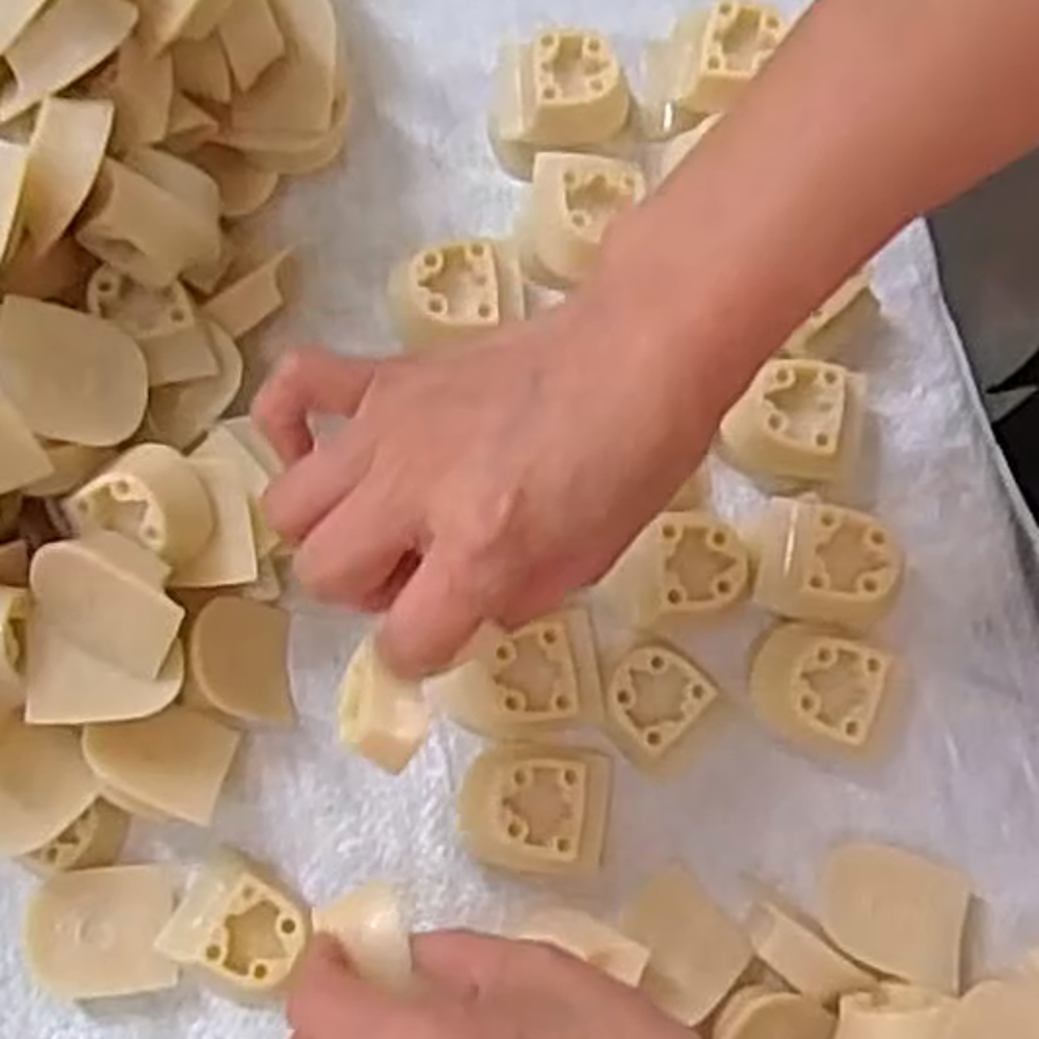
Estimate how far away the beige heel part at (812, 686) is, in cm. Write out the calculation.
Edge pixels: (750, 663), (883, 708)
Real size ≈ 4.6 cm
Apparent size = √((883 - 750)² + (708 - 663)²) = 140 px
Focal length ≈ 1260 px
Distance = focal length · real size / apparent size = 1260 · 4.6 / 140 = 41.4 cm
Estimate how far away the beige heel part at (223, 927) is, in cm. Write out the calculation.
Edge pixels: (179, 898), (299, 957)
Real size ≈ 4.3 cm
Apparent size = √((299 - 179)² + (957 - 898)²) = 134 px
Distance = focal length · real size / apparent size = 1260 · 4.3 / 134 = 40.4 cm
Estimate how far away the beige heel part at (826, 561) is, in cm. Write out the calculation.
Edge pixels: (755, 561), (902, 561)
Real size ≈ 4.9 cm
Apparent size = 902 - 755 = 147 px
Distance = focal length · real size / apparent size = 1260 · 4.9 / 147 = 42.0 cm
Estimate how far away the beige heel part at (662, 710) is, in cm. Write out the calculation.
Edge pixels: (694, 663), (620, 743)
Real size ≈ 3.7 cm
Apparent size = √((694 - 620)² + (743 - 663)²) = 109 px
Distance = focal length · real size / apparent size = 1260 · 3.7 / 109 = 42.8 cm
